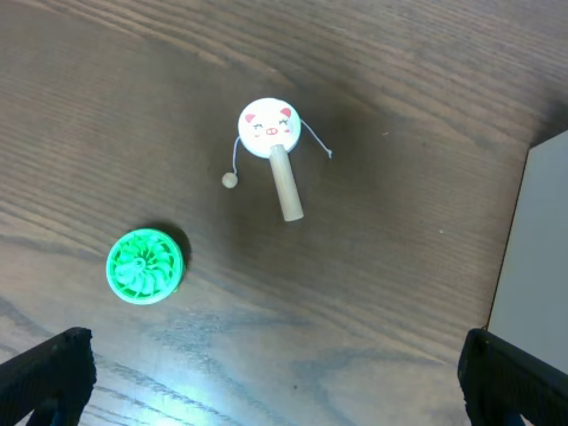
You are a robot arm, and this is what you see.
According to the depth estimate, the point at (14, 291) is 0.271 m from the camera.
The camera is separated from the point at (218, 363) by 0.276 m.
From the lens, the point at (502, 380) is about 0.082 m away.
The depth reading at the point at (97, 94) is 0.308 m.
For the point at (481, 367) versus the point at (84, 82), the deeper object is the point at (84, 82).
